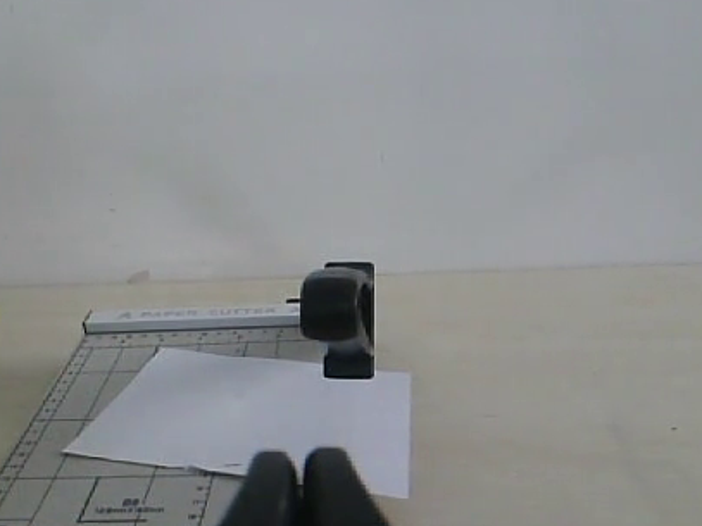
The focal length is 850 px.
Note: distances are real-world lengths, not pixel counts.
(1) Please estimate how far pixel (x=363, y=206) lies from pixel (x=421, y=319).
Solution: Roughly 11.4 cm.
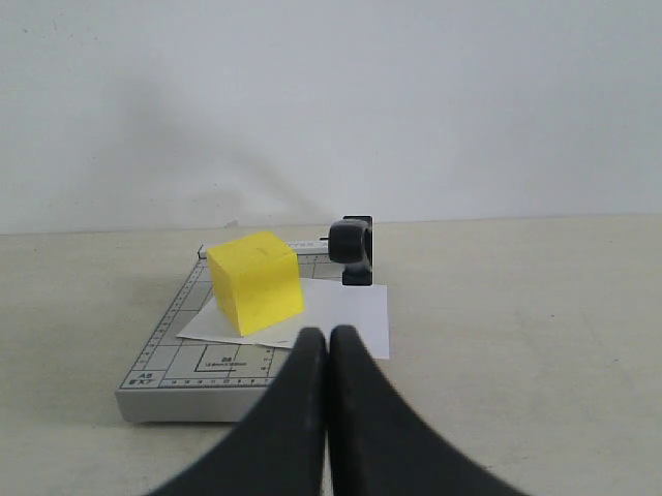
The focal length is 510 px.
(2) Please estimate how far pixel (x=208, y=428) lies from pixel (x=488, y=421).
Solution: Roughly 21.3 cm.
